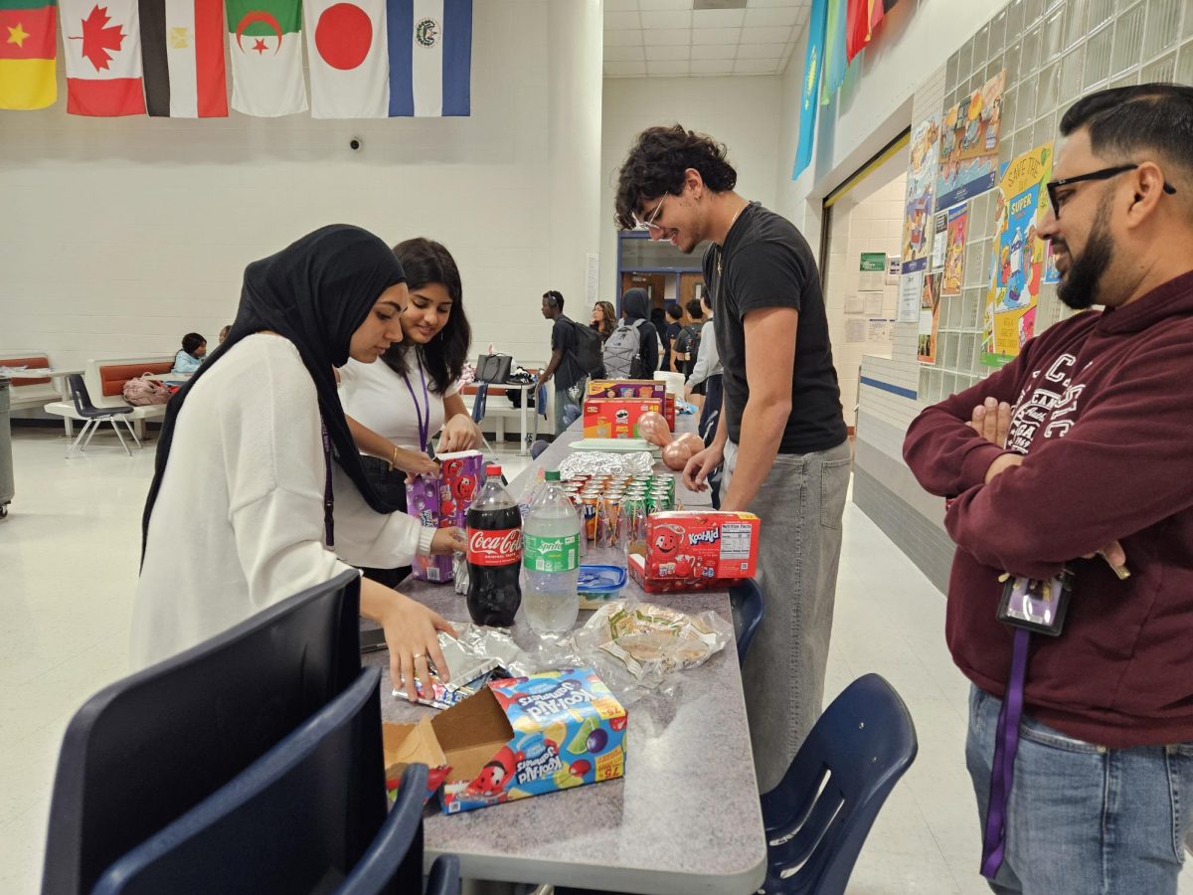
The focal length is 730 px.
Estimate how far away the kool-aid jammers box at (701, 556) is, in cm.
150.8
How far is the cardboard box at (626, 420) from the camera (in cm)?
292.2
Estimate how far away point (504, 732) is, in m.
0.91
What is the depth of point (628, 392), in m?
3.16
